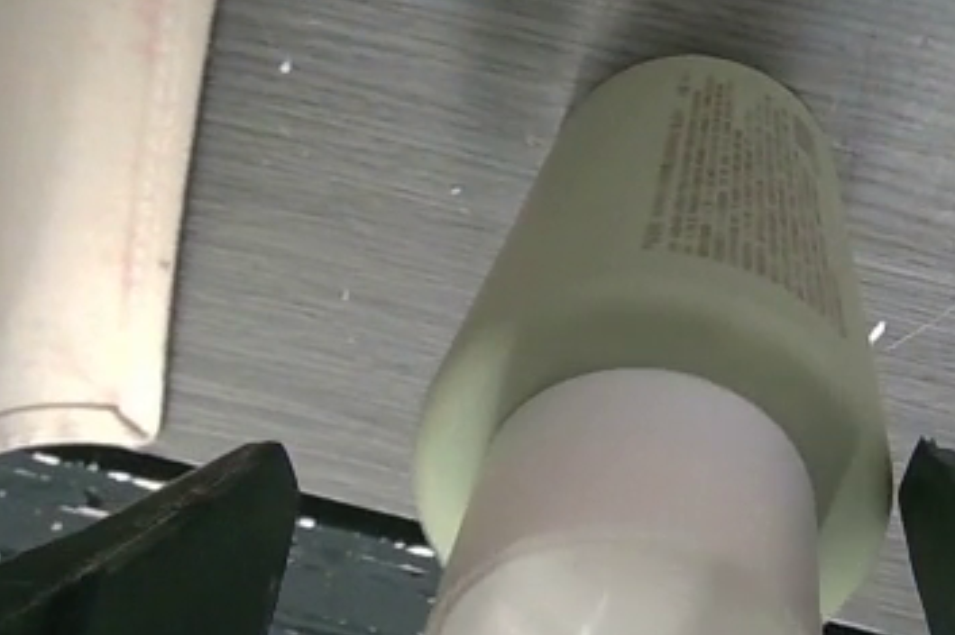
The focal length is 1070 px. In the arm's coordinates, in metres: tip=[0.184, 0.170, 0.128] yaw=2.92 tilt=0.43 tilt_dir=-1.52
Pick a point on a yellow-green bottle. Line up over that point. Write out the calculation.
Yellow-green bottle: pixel (693, 252)
Going straight down, the gripper lands at: (594, 471)
Offset right in the image ≈ 0.012 m
Offset up in the image ≈ 0.029 m
Image right, in the arm's axes = (cos(yaw), sin(yaw)) = (cos(2.92), sin(2.92)) = (-0.976, 0.220)
Image up, in the arm's axes = (-sin(yaw), cos(yaw)) = (-0.220, -0.976)
Move = offset right * image right + offset up * image up = 0.012 * (-0.976, 0.220) + 0.029 * (-0.220, -0.976) = (-0.018, -0.026) m
Target = tip + move = (0.184, 0.170) + (-0.018, -0.026) = (0.166, 0.144) m
Length of the move = sqrt((-0.018)^2 + (-0.026)^2) = 0.032 m
Lined up to begin with (within 0.02 m)? 0.032 >= 0.02, so no
